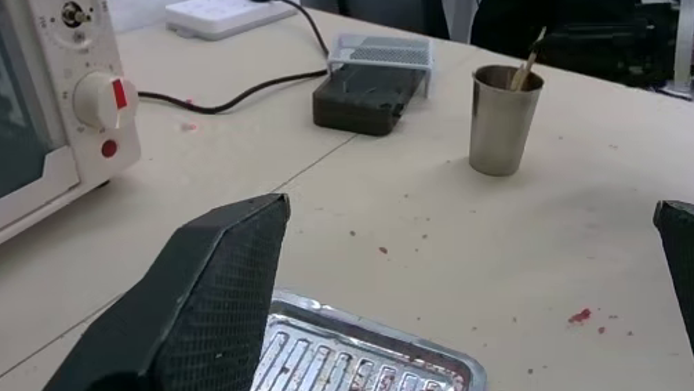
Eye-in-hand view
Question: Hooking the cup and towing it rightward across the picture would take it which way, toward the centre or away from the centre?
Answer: away from the centre

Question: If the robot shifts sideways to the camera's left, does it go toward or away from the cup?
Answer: away from

